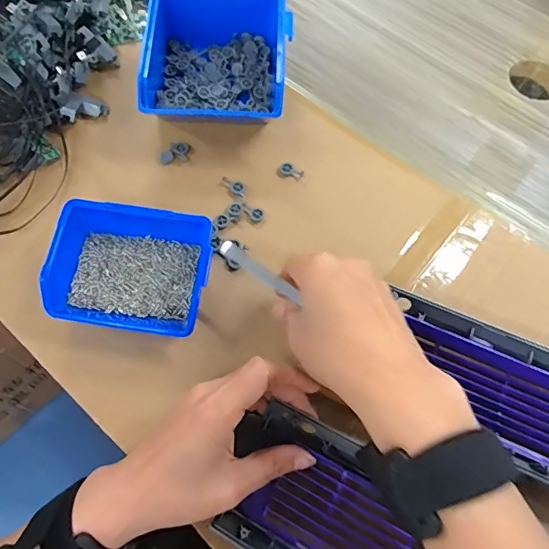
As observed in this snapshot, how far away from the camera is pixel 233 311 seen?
0.35 m

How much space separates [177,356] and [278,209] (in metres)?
0.15

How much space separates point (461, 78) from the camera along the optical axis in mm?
480

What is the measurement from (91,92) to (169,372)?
0.28 m

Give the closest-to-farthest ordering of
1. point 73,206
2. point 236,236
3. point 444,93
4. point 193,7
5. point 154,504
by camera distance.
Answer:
point 154,504
point 73,206
point 236,236
point 193,7
point 444,93

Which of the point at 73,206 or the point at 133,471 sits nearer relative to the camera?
the point at 133,471

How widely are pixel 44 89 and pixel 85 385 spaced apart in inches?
9.71

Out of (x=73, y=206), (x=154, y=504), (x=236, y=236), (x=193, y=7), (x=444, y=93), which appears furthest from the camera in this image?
(x=444, y=93)

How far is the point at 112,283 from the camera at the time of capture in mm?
336

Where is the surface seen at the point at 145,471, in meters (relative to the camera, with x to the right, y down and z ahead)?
(-0.074, 0.111, 0.261)

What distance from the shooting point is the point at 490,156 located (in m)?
0.44

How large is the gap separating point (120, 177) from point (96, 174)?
0.02 metres

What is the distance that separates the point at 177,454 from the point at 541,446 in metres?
0.24

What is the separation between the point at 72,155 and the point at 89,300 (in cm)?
14.3

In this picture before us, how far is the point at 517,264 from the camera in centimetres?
38.7

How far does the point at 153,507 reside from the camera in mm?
259

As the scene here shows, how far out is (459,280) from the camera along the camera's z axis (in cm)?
37.8

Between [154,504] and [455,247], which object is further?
[455,247]

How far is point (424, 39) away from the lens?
50.3 cm

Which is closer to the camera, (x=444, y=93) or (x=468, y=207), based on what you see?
(x=468, y=207)

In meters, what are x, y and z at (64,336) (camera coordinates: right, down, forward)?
(-0.159, 0.046, 0.339)

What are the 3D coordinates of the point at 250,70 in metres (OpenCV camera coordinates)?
(-0.023, -0.190, 0.431)

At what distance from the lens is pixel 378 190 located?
1.330 feet
